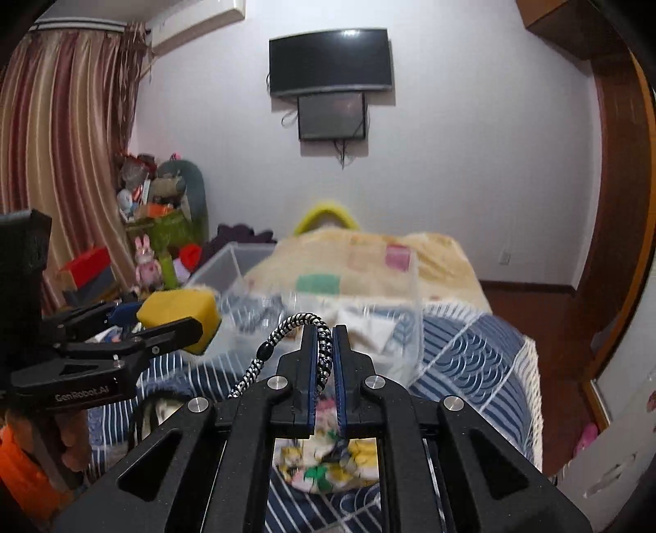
### Camera-to-spot at pixel (314, 130) range? I need it in m. Digits only.
1.29

### The spot at pixel (329, 68): less than 1.7 m from camera?
Yep.

### Need depth of the spot at pixel (357, 205) from the camera. I need it in m. Digits only.
1.52

### I need to know which is nearer the camera, the spot at pixel (169, 106) or the spot at pixel (347, 69).
spot at pixel (347, 69)

